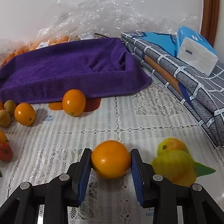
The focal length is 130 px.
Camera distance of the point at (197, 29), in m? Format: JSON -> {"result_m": 0.408}
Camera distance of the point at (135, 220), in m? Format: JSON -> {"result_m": 0.082}
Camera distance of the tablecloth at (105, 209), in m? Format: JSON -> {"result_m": 0.091}
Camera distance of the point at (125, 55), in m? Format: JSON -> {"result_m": 0.226}
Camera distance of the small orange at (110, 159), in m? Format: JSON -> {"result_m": 0.096}
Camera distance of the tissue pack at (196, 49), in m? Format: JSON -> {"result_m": 0.206}
